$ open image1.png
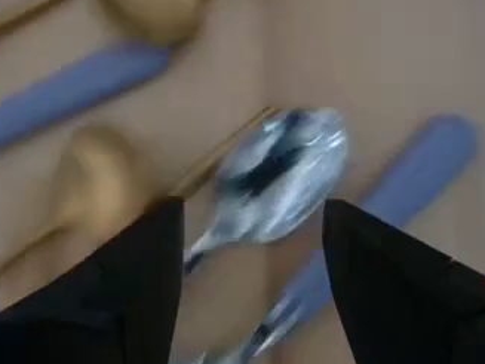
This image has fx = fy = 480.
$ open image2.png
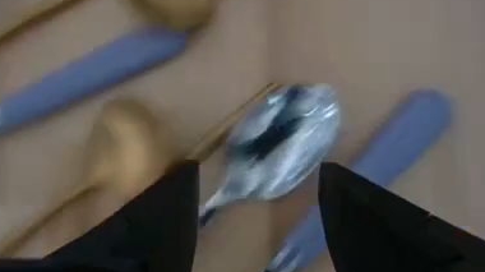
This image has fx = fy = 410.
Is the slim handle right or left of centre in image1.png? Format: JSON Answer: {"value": "left"}
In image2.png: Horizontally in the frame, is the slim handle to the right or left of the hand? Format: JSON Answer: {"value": "left"}
